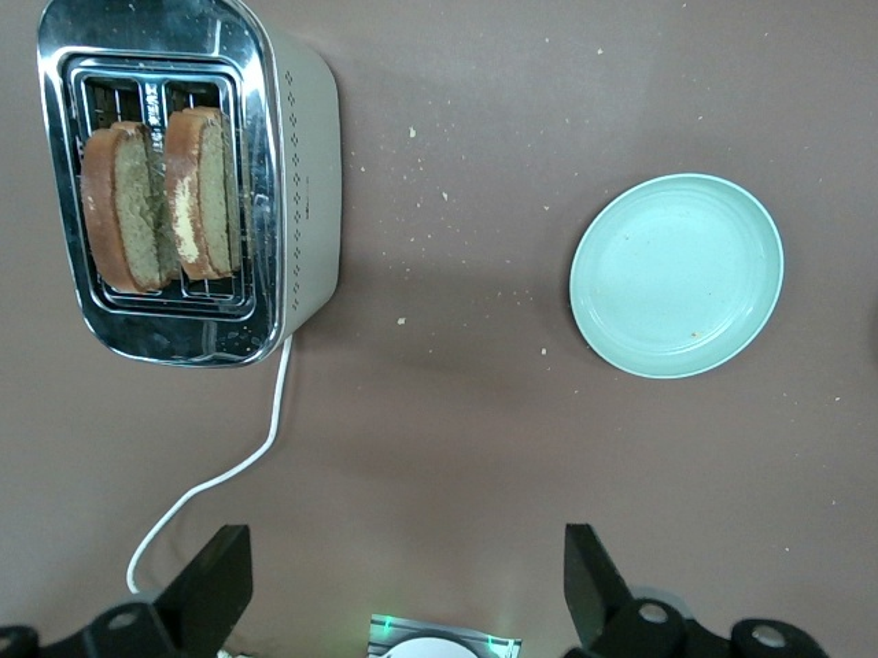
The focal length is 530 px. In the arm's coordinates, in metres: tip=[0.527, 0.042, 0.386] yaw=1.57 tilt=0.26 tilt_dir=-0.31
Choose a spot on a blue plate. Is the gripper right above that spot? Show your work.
Blue plate: pixel (678, 270)
Going straight down, the gripper lands at: (464, 268)
Error right in the picture ≈ 0.210 m
Error up in the picture ≈ -0.004 m
Picture right, in the arm's axes = (cos(yaw), sin(yaw)) = (cos(1.57), sin(1.57)) = (0.001, 1.000)
Picture up, in the arm's axes = (-sin(yaw), cos(yaw)) = (-1.000, 0.001)
Move = error right * picture right + error up * picture up = 0.210 * (0.001, 1.000) + (-0.004) * (-1.000, 0.001) = (0.004, 0.210) m
New position = tip + move = (0.527, 0.042) + (0.004, 0.210) = (0.531, 0.252) m
Distance to move = sqrt(0.004^2 + 0.210^2) = 0.210 m
Lined up (within 0.02 m)? 0.210 >= 0.02, so no
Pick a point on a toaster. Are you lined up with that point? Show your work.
Toaster: pixel (120, 61)
Going straight down, the gripper lands at: (464, 268)
Error right in the picture ≈ -0.201 m
Error up in the picture ≈ 0.170 m
Picture right, in the arm's axes = (cos(yaw), sin(yaw)) = (cos(1.57), sin(1.57)) = (0.001, 1.000)
Picture up, in the arm's axes = (-sin(yaw), cos(yaw)) = (-1.000, 0.001)
Move = error right * picture right + error up * picture up = -0.201 * (0.001, 1.000) + 0.170 * (-1.000, 0.001) = (-0.170, -0.201) m
New position = tip + move = (0.527, 0.042) + (-0.170, -0.201) = (0.357, -0.159) m
Distance to move = sqrt((-0.170)^2 + (-0.201)^2) = 0.263 m
Lined up (within 0.02 m)? 0.263 >= 0.02, so no
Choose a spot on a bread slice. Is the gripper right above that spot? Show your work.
Bread slice: pixel (120, 199)
Going straight down, the gripper lands at: (464, 268)
Error right in the picture ≈ -0.191 m
Error up in the picture ≈ 0.090 m
Picture right, in the arm's axes = (cos(yaw), sin(yaw)) = (cos(1.57), sin(1.57)) = (0.001, 1.000)
Picture up, in the arm's axes = (-sin(yaw), cos(yaw)) = (-1.000, 0.001)
Move = error right * picture right + error up * picture up = -0.191 * (0.001, 1.000) + 0.090 * (-1.000, 0.001) = (-0.090, -0.191) m
New position = tip + move = (0.527, 0.042) + (-0.090, -0.191) = (0.437, -0.149) m
Distance to move = sqrt((-0.090)^2 + (-0.191)^2) = 0.211 m
Lined up (within 0.02 m)? 0.211 >= 0.02, so no
